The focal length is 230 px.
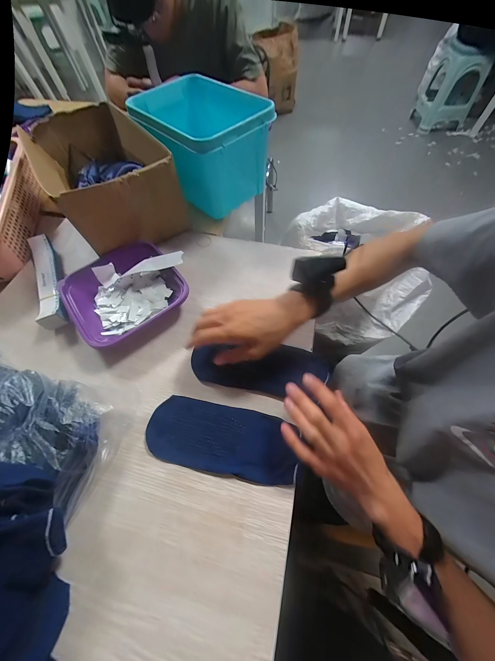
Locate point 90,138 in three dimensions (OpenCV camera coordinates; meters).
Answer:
(-0.372, -0.453, 0.552)

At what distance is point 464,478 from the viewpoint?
0.929 feet

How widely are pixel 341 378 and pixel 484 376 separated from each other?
26.6 centimetres

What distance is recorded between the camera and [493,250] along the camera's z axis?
254 mm

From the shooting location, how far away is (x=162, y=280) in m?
0.440

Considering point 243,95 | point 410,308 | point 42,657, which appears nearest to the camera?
point 42,657

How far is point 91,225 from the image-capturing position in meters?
0.398

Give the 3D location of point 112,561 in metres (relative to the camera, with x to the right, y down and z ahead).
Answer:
(-0.158, 0.270, 0.273)

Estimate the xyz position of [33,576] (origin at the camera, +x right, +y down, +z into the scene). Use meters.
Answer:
(-0.221, 0.254, 0.241)

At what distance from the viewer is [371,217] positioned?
670mm

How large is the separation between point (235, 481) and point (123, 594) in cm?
16.3

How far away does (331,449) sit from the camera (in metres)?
0.273

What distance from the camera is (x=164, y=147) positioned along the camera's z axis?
0.418 meters

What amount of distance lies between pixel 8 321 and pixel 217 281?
390mm

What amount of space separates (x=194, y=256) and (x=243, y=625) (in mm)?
543

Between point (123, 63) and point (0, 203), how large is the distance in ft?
2.325

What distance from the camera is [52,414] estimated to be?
0.289 metres

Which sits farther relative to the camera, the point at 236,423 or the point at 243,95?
the point at 243,95

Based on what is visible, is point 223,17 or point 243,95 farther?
point 223,17

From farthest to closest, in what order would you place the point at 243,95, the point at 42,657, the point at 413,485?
the point at 243,95
the point at 413,485
the point at 42,657

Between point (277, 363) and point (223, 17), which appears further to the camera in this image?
point (223, 17)

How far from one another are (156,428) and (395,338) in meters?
0.597

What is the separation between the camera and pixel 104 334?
392 millimetres
